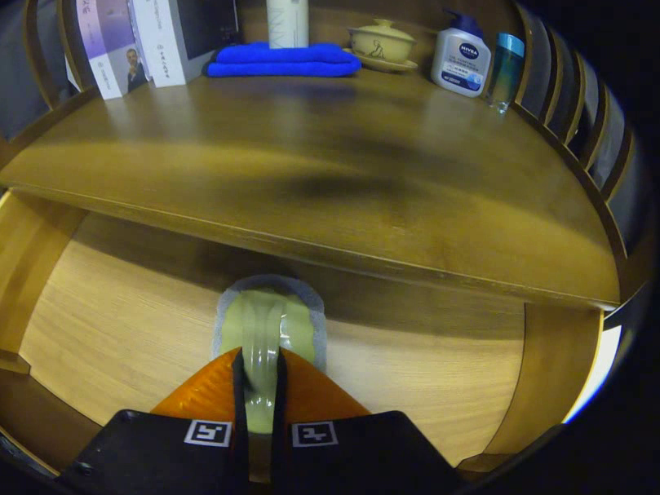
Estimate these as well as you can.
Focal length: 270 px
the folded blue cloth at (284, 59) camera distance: 170 millimetres.
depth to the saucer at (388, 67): 214 millimetres.
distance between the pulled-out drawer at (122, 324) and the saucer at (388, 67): 374 millimetres.
